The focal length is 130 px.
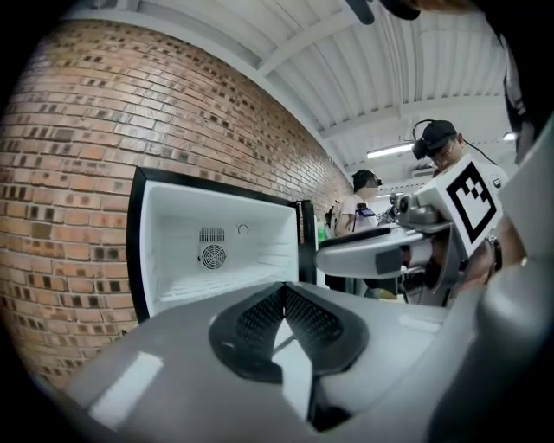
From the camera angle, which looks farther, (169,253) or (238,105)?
(238,105)

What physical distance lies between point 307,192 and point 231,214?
1.056m

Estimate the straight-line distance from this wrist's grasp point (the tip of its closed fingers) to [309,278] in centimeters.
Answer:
30.7

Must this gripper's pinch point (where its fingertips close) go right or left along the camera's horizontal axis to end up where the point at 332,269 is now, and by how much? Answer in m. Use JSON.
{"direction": "right", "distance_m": 0.038}

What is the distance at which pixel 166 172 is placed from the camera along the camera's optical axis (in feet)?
0.547

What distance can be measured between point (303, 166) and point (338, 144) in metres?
1.697

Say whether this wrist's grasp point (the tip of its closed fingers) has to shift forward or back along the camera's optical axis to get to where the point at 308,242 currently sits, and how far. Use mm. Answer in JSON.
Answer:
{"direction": "forward", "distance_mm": 282}

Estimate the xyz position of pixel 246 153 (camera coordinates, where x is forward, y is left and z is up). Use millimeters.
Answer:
(761, 215, 418)

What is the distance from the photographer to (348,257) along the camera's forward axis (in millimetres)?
98

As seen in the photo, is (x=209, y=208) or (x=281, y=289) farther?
(x=209, y=208)

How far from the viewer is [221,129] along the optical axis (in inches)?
24.80

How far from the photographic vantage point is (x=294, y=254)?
39.9 cm

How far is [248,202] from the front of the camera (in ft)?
0.953

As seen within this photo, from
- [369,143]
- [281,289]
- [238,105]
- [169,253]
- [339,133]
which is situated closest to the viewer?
[281,289]

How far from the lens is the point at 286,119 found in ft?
3.834

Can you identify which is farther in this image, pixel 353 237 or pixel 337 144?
pixel 337 144

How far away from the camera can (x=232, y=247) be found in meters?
0.458

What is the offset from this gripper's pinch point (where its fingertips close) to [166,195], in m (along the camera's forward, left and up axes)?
(0.080, 0.213, 0.097)

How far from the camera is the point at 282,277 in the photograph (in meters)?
0.419

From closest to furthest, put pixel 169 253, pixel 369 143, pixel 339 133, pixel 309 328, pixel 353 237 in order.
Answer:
pixel 309 328, pixel 353 237, pixel 169 253, pixel 339 133, pixel 369 143

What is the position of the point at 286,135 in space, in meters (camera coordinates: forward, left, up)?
(1.124, -0.056, 0.807)

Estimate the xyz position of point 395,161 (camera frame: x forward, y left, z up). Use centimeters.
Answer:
(259.8, -300.9, 152.6)

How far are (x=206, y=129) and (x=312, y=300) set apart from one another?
83.8 centimetres

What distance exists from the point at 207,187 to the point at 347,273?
250mm

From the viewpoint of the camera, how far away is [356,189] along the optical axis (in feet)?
3.383

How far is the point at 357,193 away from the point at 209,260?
1169 mm

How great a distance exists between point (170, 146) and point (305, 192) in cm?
112.4
